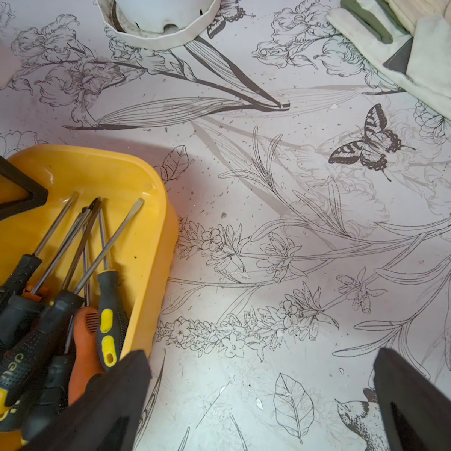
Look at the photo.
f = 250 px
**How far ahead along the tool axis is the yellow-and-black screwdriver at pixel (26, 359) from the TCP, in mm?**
About 65 millimeters.

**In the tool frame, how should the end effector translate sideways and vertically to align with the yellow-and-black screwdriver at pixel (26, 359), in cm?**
You'd move 18.0 centimeters left and 8.7 centimeters down.

